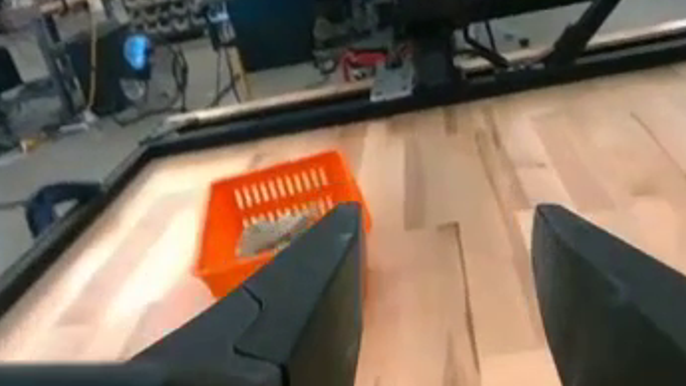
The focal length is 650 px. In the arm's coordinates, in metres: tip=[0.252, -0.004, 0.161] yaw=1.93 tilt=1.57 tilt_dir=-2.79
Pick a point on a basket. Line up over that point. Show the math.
Basket: at (309, 184)
Where the gripper would land: below the picture
Gap right in the picture ≈ -0.106 m
Gap up in the picture ≈ 0.360 m
Picture right, in the arm's axes = (cos(yaw), sin(yaw)) = (cos(1.93), sin(1.93)) = (-0.352, 0.936)
Picture up, in the arm's axes = (-sin(yaw), cos(yaw)) = (-0.936, -0.352)
Move = gap right * picture right + gap up * picture up = -0.106 * (-0.352, 0.936) + 0.360 * (-0.936, -0.352) = (-0.300, -0.226) m
Target = tip + move = (0.252, -0.004) + (-0.300, -0.226) = (-0.048, -0.230) m
Distance to move = sqrt((-0.300)^2 + (-0.226)^2) = 0.376 m
Lined up already (within 0.02 m)? 0.376 >= 0.02, so no
